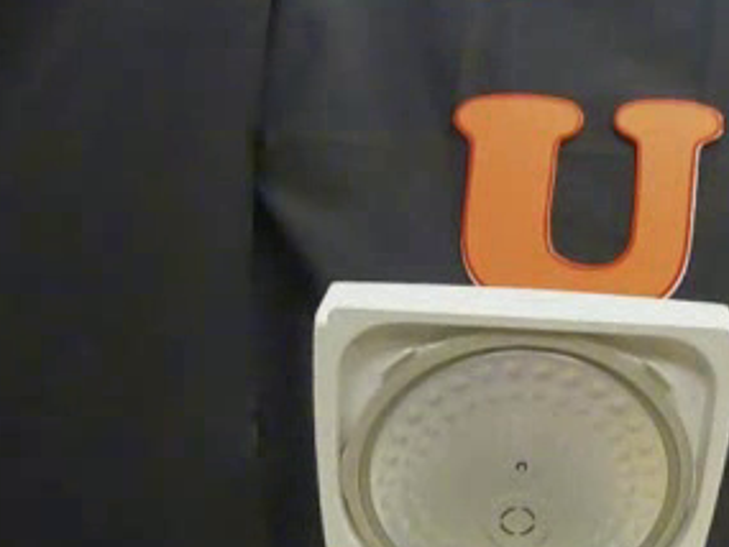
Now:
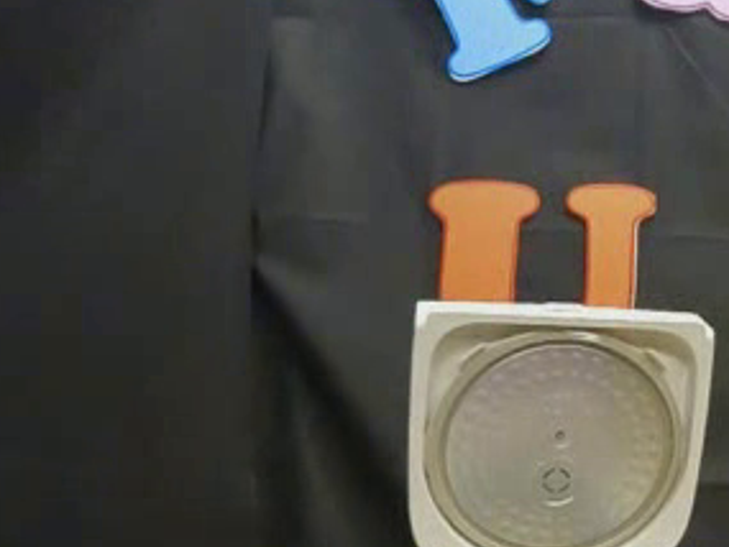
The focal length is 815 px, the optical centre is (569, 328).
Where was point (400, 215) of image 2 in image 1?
[422, 135]
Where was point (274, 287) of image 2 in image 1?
[281, 219]
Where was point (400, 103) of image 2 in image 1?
[426, 8]
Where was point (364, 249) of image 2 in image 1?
[382, 174]
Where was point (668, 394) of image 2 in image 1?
[672, 415]
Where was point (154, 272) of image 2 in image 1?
[135, 212]
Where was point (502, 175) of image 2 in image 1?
[541, 88]
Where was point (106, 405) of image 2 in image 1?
[79, 363]
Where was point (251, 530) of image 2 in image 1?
[257, 489]
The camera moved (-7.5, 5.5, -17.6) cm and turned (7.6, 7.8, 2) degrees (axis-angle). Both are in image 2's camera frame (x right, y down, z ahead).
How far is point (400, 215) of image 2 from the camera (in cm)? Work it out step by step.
Same point in image 1: (422, 135)
Lens distortion: too large to triangulate
Depth ≈ 113.6 cm
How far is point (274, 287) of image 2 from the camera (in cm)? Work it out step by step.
Same point in image 1: (281, 219)
Lens distortion: too large to triangulate
Depth ≈ 109.0 cm
